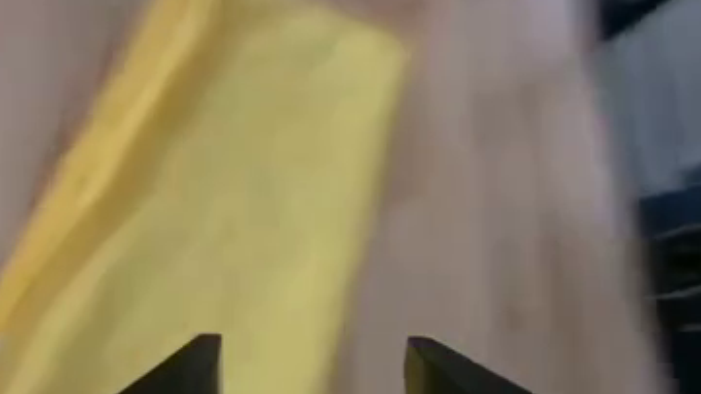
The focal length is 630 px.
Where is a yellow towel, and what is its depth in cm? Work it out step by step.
Pixel: (199, 226)
Edge pixels: (51, 188), (345, 303)
Size in pixels = sqrt((345 - 51)^2 + (303 - 188)^2) = 316 px
True size: about 14.2 cm
Distance = focal length * true size / size in pixels = 630 * 14.2 / 316 = 28.3 cm
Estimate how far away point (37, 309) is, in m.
0.23
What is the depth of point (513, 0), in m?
0.47
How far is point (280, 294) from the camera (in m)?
0.29
